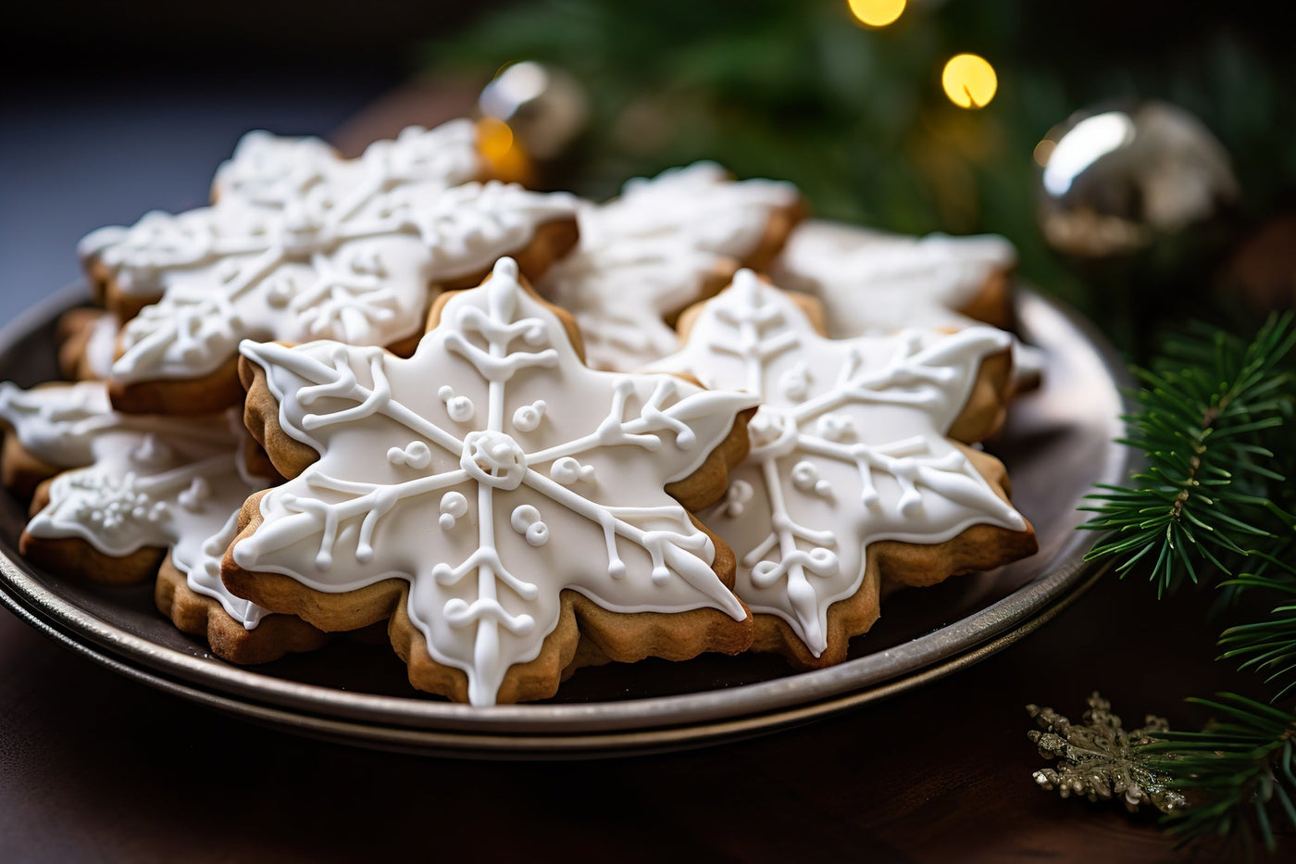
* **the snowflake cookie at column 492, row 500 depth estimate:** 11.9 in
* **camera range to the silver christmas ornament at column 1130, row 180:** 16.7 in
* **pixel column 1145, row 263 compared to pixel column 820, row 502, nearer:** Pixel column 820, row 502
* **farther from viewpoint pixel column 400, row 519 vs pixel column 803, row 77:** Pixel column 803, row 77
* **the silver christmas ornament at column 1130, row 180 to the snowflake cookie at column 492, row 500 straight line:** 7.8 in
